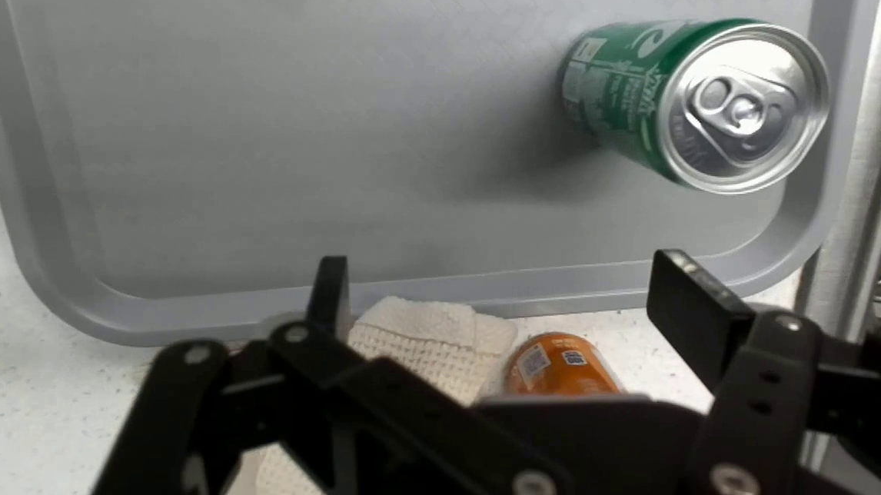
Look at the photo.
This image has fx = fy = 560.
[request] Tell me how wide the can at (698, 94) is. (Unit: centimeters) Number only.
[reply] 5.4
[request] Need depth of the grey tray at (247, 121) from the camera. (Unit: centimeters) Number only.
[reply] 27.4
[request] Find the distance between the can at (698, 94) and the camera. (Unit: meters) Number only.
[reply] 0.176
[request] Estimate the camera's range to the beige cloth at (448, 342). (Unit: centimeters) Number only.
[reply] 25.7
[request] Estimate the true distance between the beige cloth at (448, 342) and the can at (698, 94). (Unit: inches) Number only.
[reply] 5.7
